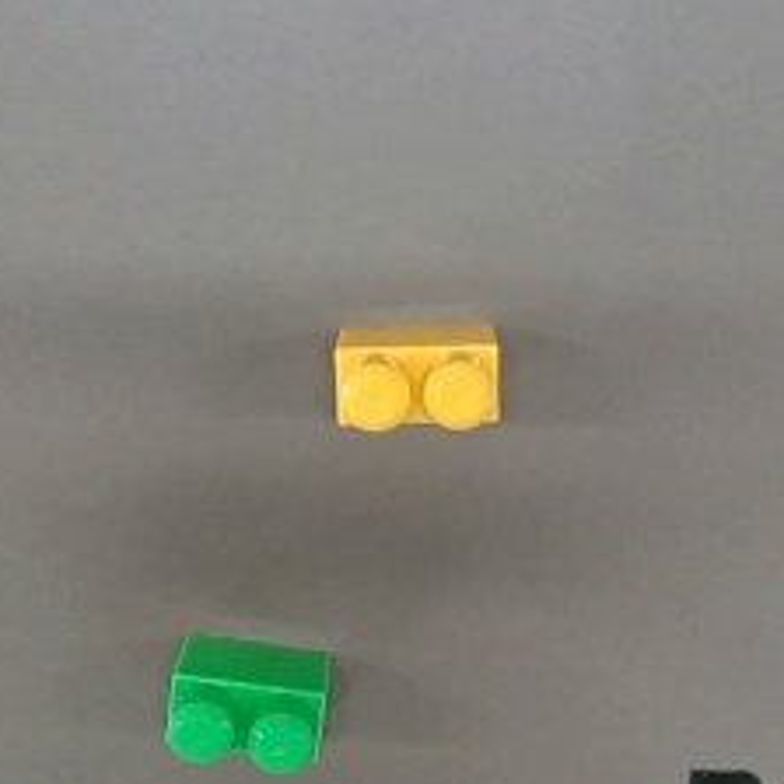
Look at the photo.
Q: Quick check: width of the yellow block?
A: I'd put it at 3.6 cm.
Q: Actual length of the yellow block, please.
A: Around 6.1 cm, longest side.
